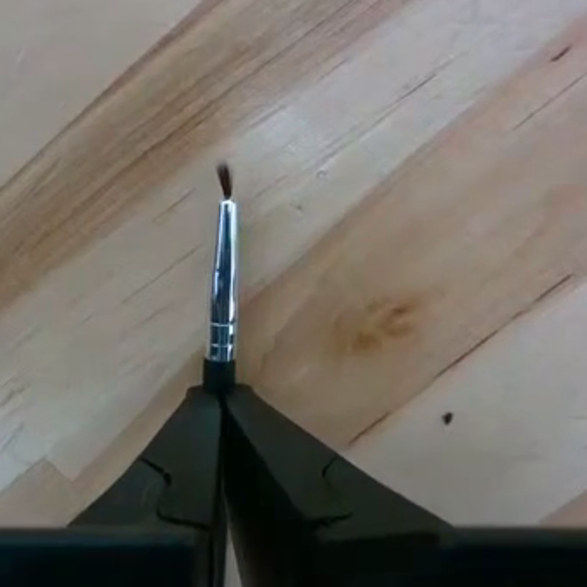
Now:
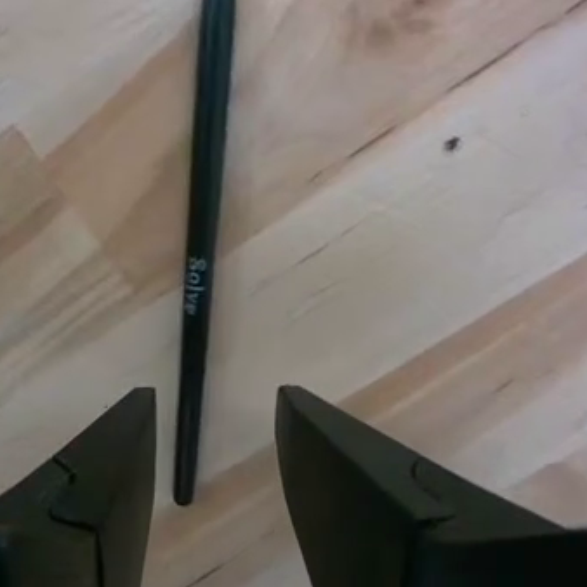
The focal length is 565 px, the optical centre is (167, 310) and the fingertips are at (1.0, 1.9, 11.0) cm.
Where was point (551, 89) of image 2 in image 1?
[533, 362]
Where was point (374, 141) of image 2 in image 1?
[374, 424]
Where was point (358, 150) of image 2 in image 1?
[361, 433]
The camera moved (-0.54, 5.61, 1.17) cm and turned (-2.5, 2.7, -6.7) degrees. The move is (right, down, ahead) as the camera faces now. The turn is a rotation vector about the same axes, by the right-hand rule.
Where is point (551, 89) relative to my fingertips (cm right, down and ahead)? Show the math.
In image 1: (533, 362)
Lens distortion: small
With the camera's turn undone = (533, 362) rotated by (2.5, -2.7, 6.7) degrees = (488, 376)
Shift in y = 376 − 89 = 287 px
Pixels from centre = 376 − 310 = 66 px
Depth = (focal length × move down − pixels from centre × move ahead) ÷ shift = (565 × 5.61 − 66 × 1.17) ÷ 287 = (3169.65 − 77.22) ÷ 287 = 3092.43 ÷ 287 = 10.8 cm
Right of the camera = (x − centre x) × depth ÷ focal length = (551 − 167) × 10.8 ÷ 565 = 7.3 cm
Down from the camera = (y − centre y) × depth ÷ focal length = (89 − 310) × 10.8 ÷ 565 = -4.2 cm
From the fingertips = (right, down, depth) − fingertips = (7.3, -4.2, 10.8) − (1.0, 1.9, 11.0) = (6.3, -6.1, -0.2) cm
Between the fingers? no
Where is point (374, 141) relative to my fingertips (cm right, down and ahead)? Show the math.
In image 1: (374, 424)
Lens distortion: small
With the camera's turn undone = (374, 424) rotated by (2.5, -2.7, 6.7) degrees = (330, 418)
Shift in y = 418 − 141 = 277 px
Pixels from centre = 418 − 310 = 108 px
Depth = (focal length × move down − pixels from centre × move ahead) ÷ shift = (565 × 5.61 − 108 × 1.17) ÷ 277 = (3169.65 − 126.36) ÷ 277 = 3043.29 ÷ 277 = 11.0 cm
Right of the camera = (x − centre x) × depth ÷ focal length = (374 − 167) × 11.0 ÷ 565 = 4.0 cm
Down from the camera = (y − centre y) × depth ÷ focal length = (141 − 310) × 11.0 ÷ 565 = -3.3 cm
From the fingertips = (right, down, depth) − fingertips = (4.0, -3.3, 11.0) − (1.0, 1.9, 11.0) = (3.0, -5.2, 0.0) cm
Between the fingers? no
